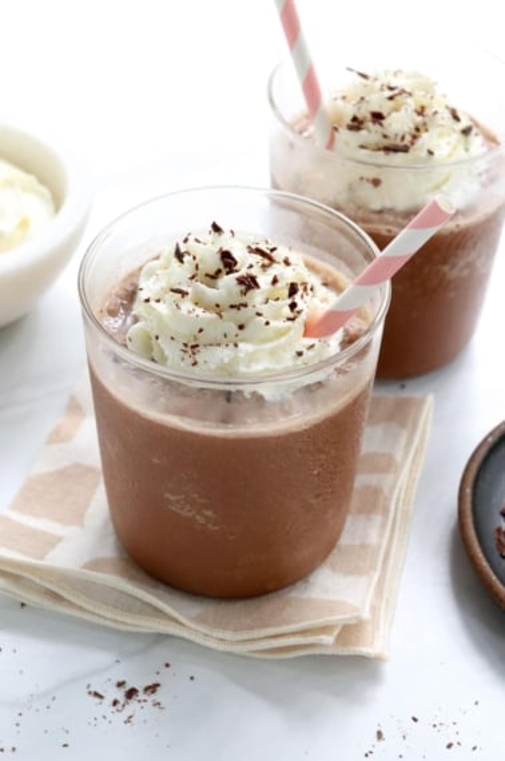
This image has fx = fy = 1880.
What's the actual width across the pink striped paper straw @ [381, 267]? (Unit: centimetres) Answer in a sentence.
The true width of the pink striped paper straw @ [381, 267] is 0.7 centimetres.

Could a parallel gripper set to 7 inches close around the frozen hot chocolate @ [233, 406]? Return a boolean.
true

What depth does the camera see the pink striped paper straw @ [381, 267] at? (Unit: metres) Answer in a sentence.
Along the camera's viewing axis, the pink striped paper straw @ [381, 267] is 0.504 metres out.

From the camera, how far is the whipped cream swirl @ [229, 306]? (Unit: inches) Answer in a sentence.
In camera coordinates, the whipped cream swirl @ [229, 306] has a depth of 20.2 inches.

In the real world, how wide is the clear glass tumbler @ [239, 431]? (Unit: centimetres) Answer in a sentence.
In reality, the clear glass tumbler @ [239, 431] is 7.6 centimetres wide.

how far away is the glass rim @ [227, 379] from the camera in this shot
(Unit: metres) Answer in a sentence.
The glass rim @ [227, 379] appears at a camera distance of 0.495 metres.

